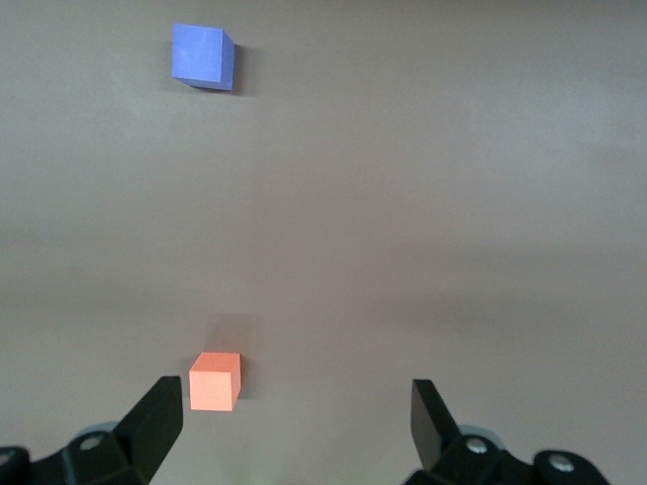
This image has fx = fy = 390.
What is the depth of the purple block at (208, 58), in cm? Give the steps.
Actual span ≈ 7.7 cm
Opposite edges: (172, 54), (234, 61)
Span in pixels = √((234 − 172)² + (61 − 54)²) = 62 px
Depth = focal length × actual span ÷ span in pixels = 390 × 7.7 ÷ 62 = 48.4 cm
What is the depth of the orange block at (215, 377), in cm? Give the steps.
Actual span ≈ 8.3 cm
Opposite edges: (214, 410), (216, 352)
Span in pixels = √((216 − 214)² + (410 − 352)²) = 58 px
Depth = focal length × actual span ÷ span in pixels = 390 × 8.3 ÷ 58 = 55.8 cm
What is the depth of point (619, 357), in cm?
61.7
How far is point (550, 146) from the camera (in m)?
0.546
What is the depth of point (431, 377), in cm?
62.4
